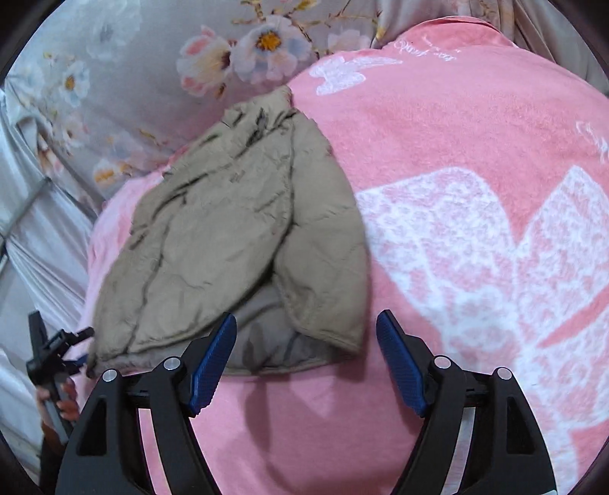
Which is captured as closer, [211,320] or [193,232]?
[211,320]

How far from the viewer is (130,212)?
0.58 m

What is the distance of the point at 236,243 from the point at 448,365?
15.6 centimetres

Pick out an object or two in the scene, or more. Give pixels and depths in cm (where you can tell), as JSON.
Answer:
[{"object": "big pink blanket", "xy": [438, 126], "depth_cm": 18.0}, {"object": "soft grey sheet", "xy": [126, 95]}, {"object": "thin grey metal bar", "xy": [27, 206]}]

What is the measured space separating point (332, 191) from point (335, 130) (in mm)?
159

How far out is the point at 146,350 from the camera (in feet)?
0.53

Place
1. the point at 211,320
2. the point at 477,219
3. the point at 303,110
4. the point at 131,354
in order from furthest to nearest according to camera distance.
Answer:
1. the point at 303,110
2. the point at 131,354
3. the point at 211,320
4. the point at 477,219

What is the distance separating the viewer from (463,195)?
0.13 m

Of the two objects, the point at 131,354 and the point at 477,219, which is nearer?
the point at 477,219

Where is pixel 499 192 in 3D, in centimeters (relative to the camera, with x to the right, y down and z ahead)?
(13.1, -4.3, 11.5)

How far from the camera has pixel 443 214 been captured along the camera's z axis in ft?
0.43

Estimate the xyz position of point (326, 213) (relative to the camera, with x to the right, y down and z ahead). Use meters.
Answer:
(0.013, -0.026, 0.145)

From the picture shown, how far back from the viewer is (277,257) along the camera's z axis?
0.14 metres

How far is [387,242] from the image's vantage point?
0.464 ft

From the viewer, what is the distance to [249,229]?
7.05 inches

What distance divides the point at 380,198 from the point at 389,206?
0.033 ft

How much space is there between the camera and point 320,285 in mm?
112

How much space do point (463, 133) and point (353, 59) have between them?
0.48m
